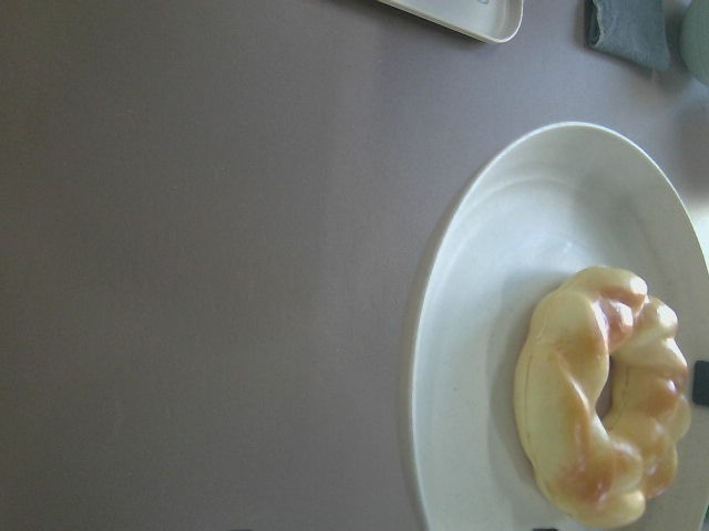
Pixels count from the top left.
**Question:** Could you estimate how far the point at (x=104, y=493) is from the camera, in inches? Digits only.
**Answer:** 11.7

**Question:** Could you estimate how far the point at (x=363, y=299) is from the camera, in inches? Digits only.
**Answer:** 15.1

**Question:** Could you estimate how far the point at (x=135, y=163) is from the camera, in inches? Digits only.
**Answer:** 11.8

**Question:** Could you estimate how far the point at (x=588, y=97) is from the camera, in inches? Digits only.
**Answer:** 20.2

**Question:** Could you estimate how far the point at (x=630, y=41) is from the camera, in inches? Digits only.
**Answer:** 21.0

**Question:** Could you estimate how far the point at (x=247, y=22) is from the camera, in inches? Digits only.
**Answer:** 13.0

